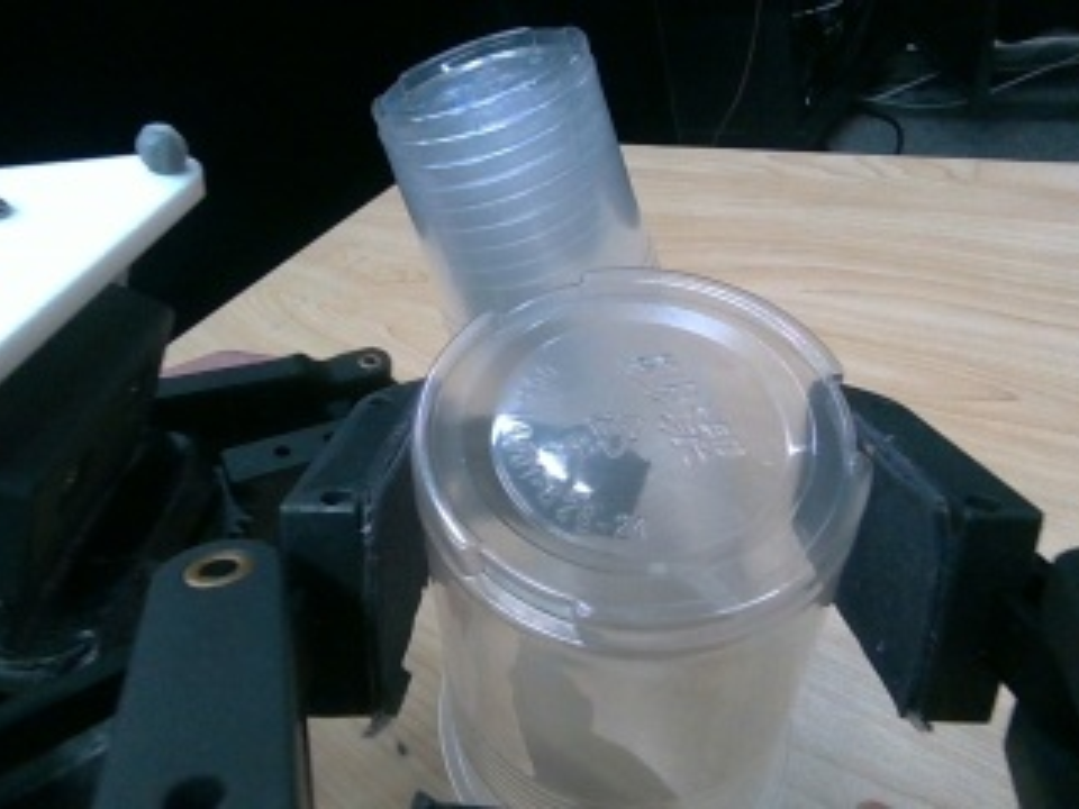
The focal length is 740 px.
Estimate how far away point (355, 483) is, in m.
0.073
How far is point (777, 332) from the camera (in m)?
0.090
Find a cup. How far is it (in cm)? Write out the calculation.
Location: (645, 470)
Endpoints: (429, 539), (851, 539)
Span in pixels = 851 − 429 = 422 px
Real span ≈ 4.4 cm
Depth = focal length × real span / span in pixels = 740 × 4.4 / 422 = 7.7 cm
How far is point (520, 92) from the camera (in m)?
0.147
